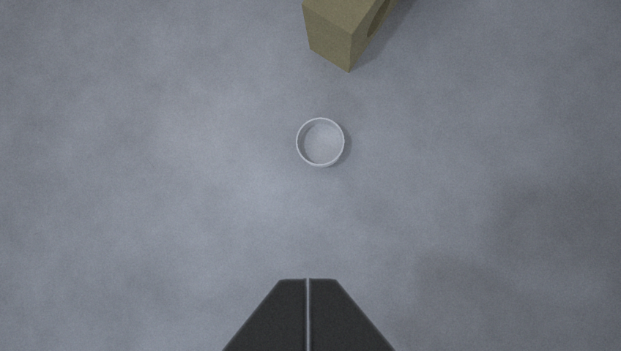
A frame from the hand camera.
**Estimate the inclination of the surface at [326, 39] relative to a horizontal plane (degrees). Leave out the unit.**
90

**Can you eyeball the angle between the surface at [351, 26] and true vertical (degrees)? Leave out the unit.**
89

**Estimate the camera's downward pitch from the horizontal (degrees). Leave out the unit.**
83

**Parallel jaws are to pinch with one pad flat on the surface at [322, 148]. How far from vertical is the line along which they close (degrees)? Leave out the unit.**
0

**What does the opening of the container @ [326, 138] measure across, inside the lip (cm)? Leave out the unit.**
4.1

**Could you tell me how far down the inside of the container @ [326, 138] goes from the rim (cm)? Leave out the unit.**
1.7

